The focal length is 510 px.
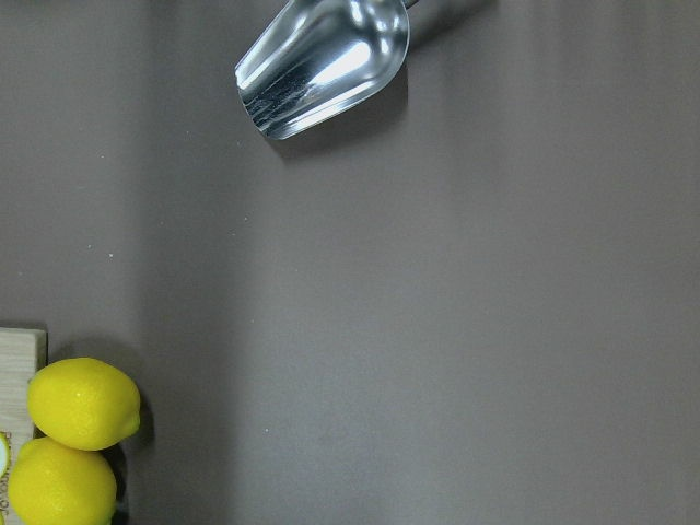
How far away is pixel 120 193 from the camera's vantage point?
0.427 metres

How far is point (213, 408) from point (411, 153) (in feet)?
0.899

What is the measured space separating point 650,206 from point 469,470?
0.888 feet

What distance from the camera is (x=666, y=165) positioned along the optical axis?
0.422m

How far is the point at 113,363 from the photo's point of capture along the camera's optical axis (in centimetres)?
43.2

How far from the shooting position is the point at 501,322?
1.403 ft

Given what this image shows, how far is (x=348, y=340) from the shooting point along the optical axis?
1.409 ft

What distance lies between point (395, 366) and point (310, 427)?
8.9 centimetres

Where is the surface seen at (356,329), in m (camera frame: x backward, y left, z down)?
(-0.429, -0.004, 0.058)

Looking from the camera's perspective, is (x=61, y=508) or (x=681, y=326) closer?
(x=61, y=508)

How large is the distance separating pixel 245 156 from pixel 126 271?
14.1cm

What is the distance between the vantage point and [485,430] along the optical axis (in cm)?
43.1

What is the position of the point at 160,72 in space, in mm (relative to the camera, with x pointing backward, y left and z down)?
(-424, 160, -158)

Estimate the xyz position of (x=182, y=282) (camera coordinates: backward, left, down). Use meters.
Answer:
(-0.429, 0.144, 0.019)

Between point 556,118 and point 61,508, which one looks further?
point 556,118

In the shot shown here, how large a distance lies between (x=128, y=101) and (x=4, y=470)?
0.324 metres

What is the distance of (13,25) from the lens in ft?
1.390

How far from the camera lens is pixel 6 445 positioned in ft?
1.368

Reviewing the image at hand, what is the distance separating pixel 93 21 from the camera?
16.65 inches

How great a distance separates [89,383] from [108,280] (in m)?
0.090

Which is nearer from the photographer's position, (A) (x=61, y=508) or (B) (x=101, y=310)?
(A) (x=61, y=508)
